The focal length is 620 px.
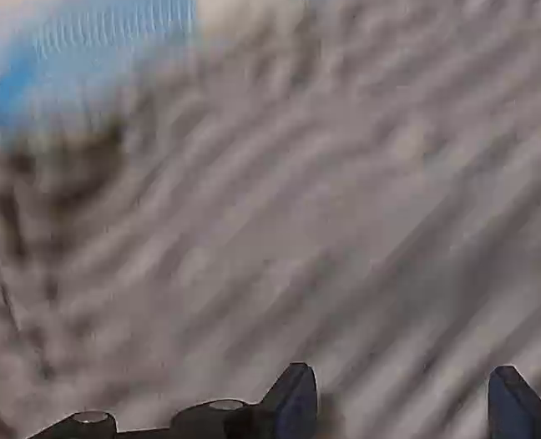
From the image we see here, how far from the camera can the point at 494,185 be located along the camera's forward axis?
22.5 cm

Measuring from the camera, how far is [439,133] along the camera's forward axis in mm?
242

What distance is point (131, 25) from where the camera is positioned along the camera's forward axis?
327 millimetres

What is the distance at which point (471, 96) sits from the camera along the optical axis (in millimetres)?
247

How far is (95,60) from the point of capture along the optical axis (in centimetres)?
31.9
